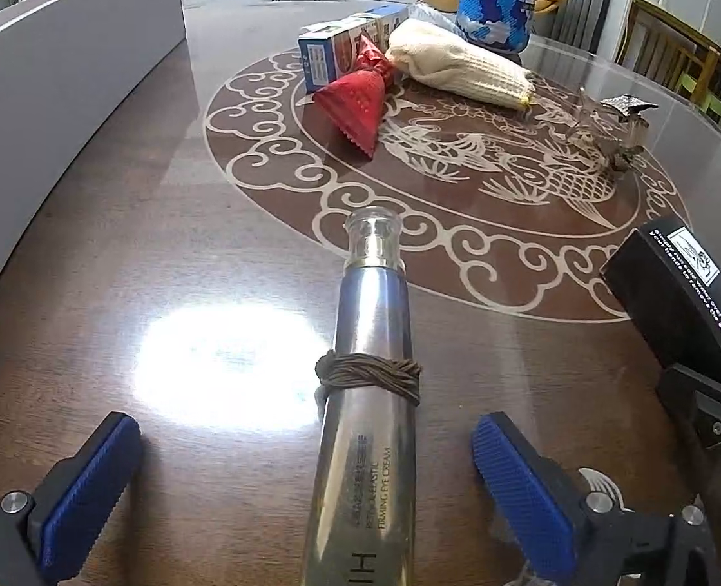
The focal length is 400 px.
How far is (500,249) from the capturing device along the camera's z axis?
0.559 feet

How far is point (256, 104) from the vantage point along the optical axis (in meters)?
0.231

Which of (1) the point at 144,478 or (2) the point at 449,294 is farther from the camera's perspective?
(2) the point at 449,294

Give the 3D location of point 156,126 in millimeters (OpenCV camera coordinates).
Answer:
(-125, -107, 211)

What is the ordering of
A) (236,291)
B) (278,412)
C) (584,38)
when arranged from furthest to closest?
(584,38), (236,291), (278,412)

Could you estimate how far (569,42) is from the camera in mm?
1964

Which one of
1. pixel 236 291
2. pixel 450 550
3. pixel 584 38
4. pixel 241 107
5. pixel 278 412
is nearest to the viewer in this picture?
pixel 450 550

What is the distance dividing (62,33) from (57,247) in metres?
0.130

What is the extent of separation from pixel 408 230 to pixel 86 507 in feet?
0.503

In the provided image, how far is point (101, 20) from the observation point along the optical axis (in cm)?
17.4

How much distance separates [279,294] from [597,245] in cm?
16.2

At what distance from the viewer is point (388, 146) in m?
0.210

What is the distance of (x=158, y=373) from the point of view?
119 mm

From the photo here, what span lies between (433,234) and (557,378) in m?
0.079

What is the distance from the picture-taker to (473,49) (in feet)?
0.801

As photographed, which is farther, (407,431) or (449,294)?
(449,294)

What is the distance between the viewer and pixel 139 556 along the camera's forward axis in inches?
3.25

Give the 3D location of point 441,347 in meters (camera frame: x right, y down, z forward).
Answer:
(0.029, 0.019, 0.137)

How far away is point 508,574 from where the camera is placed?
0.303 ft

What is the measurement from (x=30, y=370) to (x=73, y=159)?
0.144m

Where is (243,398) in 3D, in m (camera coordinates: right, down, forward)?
(-0.036, 0.033, 0.118)

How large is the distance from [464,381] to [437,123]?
0.564 feet

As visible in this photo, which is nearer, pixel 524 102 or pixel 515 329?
pixel 515 329
